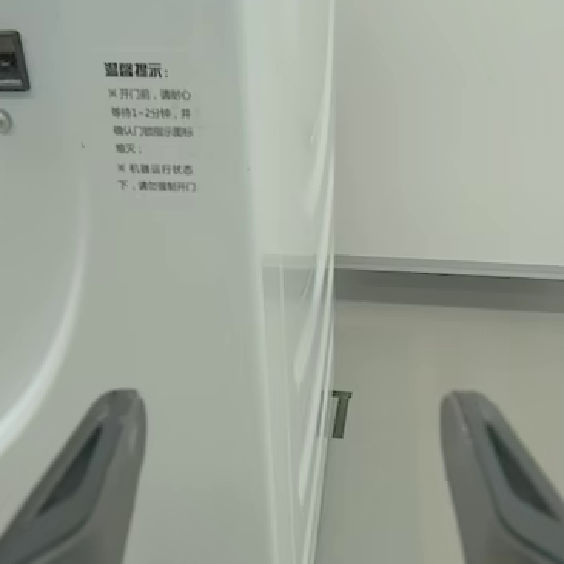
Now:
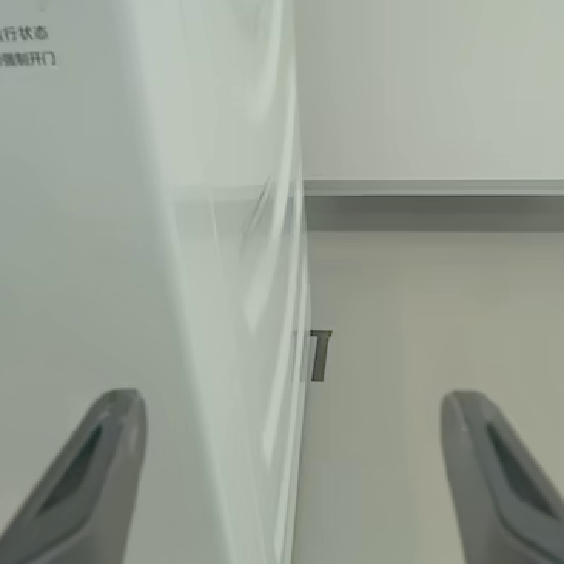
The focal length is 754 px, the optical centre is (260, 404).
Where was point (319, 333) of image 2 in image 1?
[341, 394]
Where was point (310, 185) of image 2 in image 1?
[342, 259]
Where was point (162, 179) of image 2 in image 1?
[261, 273]
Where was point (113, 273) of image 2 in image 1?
[215, 340]
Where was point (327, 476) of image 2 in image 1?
[346, 524]
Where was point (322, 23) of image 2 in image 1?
[358, 120]
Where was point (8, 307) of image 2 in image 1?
[129, 361]
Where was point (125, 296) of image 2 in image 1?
[222, 357]
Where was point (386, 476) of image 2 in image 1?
[399, 527]
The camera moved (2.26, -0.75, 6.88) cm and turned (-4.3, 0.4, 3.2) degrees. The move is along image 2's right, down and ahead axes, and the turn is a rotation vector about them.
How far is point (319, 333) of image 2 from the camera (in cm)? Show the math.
Match in image 1: (341, 394)
Lens distortion: small
Corrected for the turn = (341, 394) rotated by (4.3, -0.4, -3.2) degrees = (334, 333)
Disparity in x = 334 - 319 = 15 px
Pixels from centre = 334 - 260 = 74 px
Depth = (focal length * move right - pixels from centre * move ahead) / disparity = (754 * 2.26 - 74 * 6.88) / 15 = (1704.04 - 509.12) / 15 = 1194.92 / 15 = 79.7 cm
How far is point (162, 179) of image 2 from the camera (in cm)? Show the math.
Match in image 1: (261, 273)
Lens distortion: small
Corrected for the turn = (261, 273) rotated by (4.3, -0.4, -3.2) degrees = (247, 214)
Disparity in x = 247 - 162 = 85 px
Pixels from centre = 247 - 260 = -13 px
Depth = (focal length * move right - pixels from centre * move ahead) / disparity = (754 * 2.26 - (-13) * 6.88) / 85 = (1704.04 - (-89.44)) / 85 = 1793.48 / 85 = 21.1 cm
